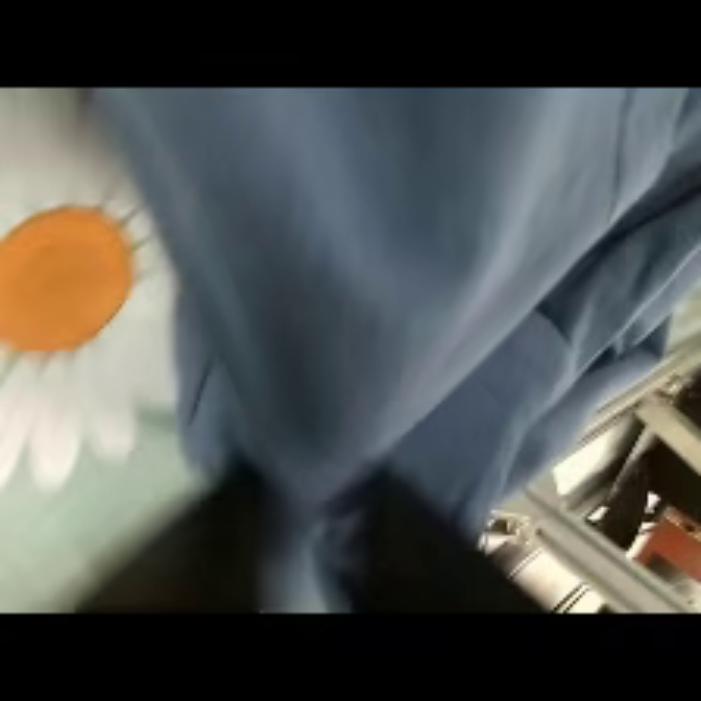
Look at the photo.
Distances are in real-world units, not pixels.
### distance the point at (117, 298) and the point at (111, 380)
Roughly 0.026 metres.

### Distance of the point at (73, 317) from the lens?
It's roughly 0.190 metres from the lens.

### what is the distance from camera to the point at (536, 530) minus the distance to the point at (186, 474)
The point at (536, 530) sits 0.171 metres further back.

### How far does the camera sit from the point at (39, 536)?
Estimated at 0.220 metres.

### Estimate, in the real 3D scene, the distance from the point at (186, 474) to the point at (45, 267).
Approximately 0.097 metres.

